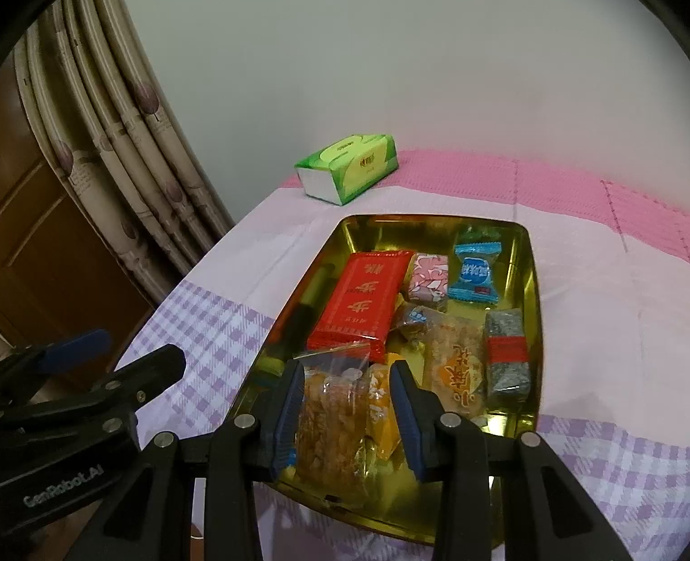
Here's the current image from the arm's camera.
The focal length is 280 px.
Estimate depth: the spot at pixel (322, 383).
16.7 cm
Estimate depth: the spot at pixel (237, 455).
6.0 cm
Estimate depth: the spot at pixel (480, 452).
5.8 cm
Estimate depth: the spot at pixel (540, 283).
20.7 cm
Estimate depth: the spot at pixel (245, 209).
90.5 cm
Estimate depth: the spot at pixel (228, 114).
60.2 cm
